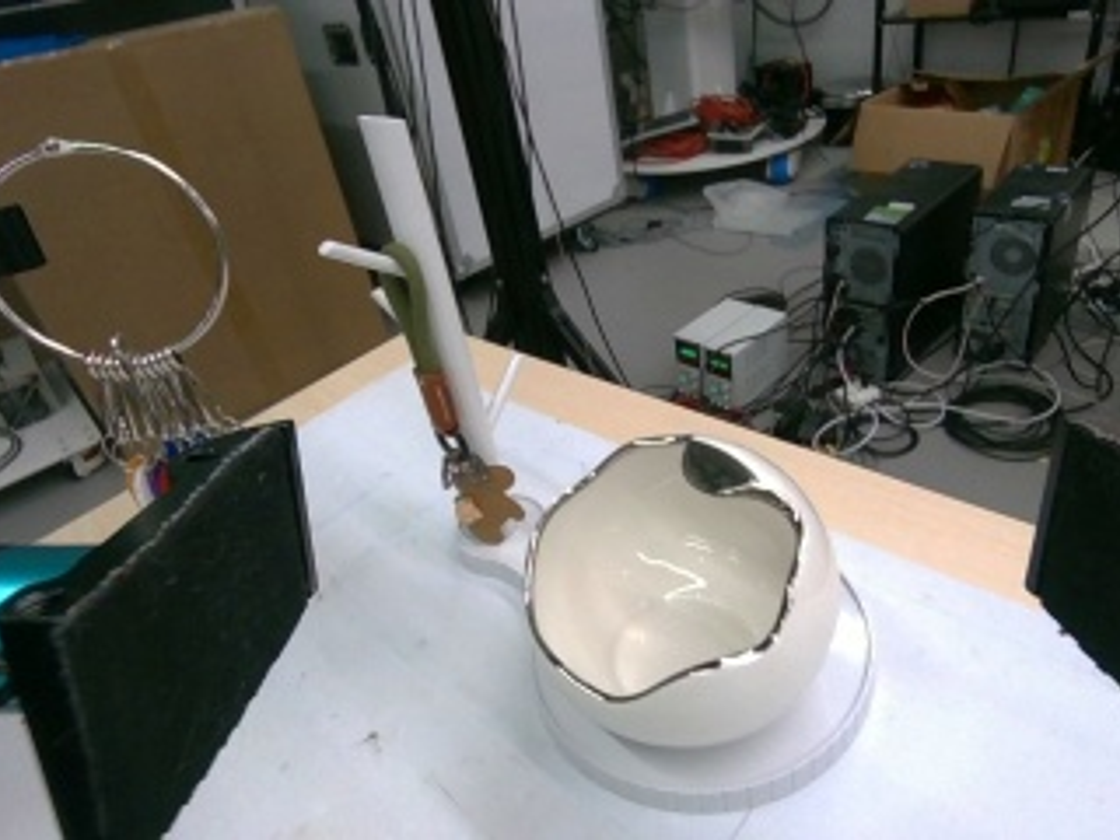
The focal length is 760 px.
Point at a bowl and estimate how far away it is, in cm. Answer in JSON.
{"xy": [684, 575], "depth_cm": 38.4}
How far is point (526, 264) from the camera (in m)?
1.503
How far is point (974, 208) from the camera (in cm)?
167.5
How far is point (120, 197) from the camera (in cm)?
160.7
